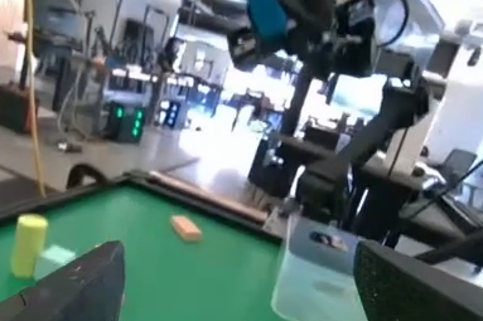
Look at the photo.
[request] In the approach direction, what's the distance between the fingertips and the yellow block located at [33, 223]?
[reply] 11.1 inches
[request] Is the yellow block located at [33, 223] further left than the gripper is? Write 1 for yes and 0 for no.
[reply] 1
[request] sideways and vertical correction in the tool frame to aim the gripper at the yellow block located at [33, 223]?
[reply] 7.1 inches to the left, 4.5 inches down
